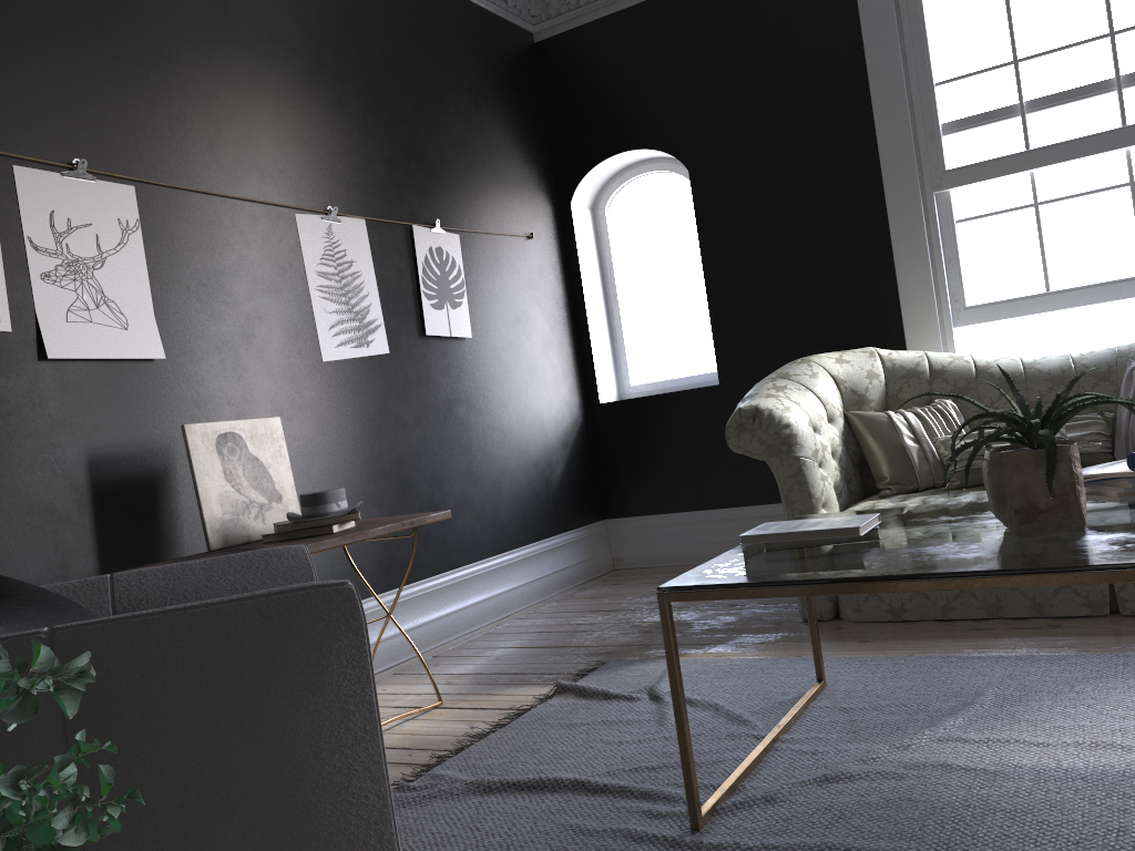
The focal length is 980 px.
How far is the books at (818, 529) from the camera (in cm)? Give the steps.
Edges: (740, 539), (879, 524)
Real span ≈ 35.5 cm
Span in the image = √((879 − 740)² + (539 − 524)²) = 140 px
Depth = focal length × real span / span in the image = 980 × 35.5 / 140 = 248.5 cm
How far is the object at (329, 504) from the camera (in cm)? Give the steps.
Edges: (287, 513), (361, 502)
Real span ≈ 26.4 cm
Span in the image = √((361 − 287)² + (513 − 502)²) = 75 px
Depth = focal length × real span / span in the image = 980 × 26.4 / 75 = 345.0 cm
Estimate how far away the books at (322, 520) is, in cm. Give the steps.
Edges: (273, 525), (360, 512)
Real span ≈ 30.8 cm
Span in the image = √((360 − 273)² + (525 − 512)²) = 88 px
Depth = focal length × real span / span in the image = 980 × 30.8 / 88 = 343.0 cm
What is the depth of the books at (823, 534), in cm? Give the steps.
Edges: (753, 538), (878, 526)
Real span ≈ 32.5 cm
Span in the image = √((878 − 753)² + (538 − 526)²) = 126 px
Depth = focal length × real span / span in the image = 980 × 32.5 / 126 = 252.8 cm
